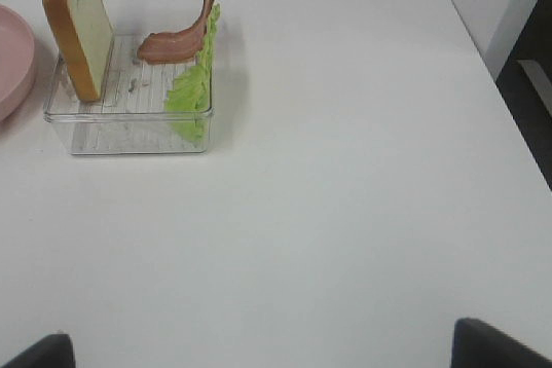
The bread near (79,25): how far in front of the fingers, along the direction the hand points? approx. 36.2 centimeters
Which way and how far, horizontally and vertically, to line the fingers up with the bread near (79,25)? left: 13.9 centimeters, up: 7.7 centimeters
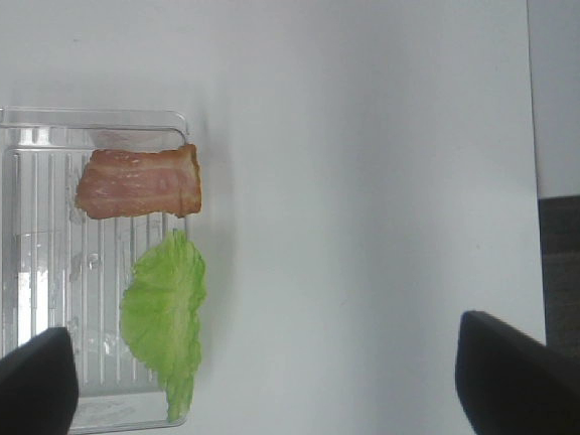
The bacon near (123,183): how far in front of the fingers, along the direction the hand points? approx. 23.8 centimeters
